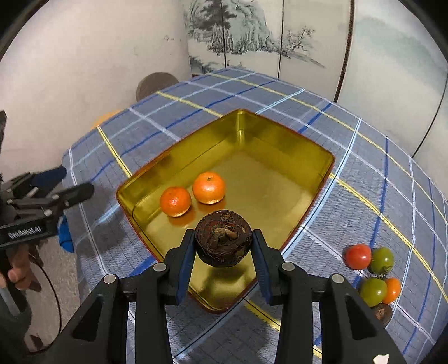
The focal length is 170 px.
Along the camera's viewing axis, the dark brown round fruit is 100mm out.
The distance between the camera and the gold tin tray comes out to 224mm.
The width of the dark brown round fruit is 36mm.
